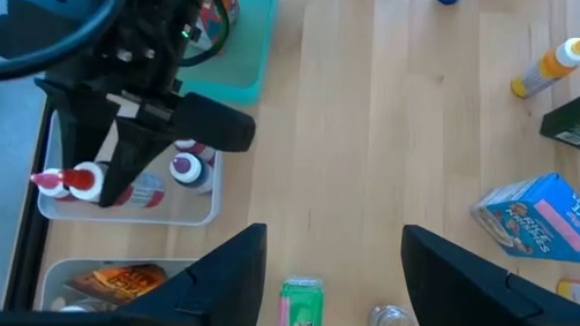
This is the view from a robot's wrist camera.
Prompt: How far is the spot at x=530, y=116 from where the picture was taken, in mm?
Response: About 470 mm from the camera.

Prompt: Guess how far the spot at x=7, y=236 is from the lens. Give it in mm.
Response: That's 1287 mm.

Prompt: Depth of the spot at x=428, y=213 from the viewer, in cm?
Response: The spot at x=428, y=213 sits about 44.7 cm away.

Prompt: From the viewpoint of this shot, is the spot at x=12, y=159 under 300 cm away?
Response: Yes.

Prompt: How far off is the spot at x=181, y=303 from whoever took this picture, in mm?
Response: About 61 mm from the camera.

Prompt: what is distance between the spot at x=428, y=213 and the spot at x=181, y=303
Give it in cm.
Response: About 43.1 cm apart.

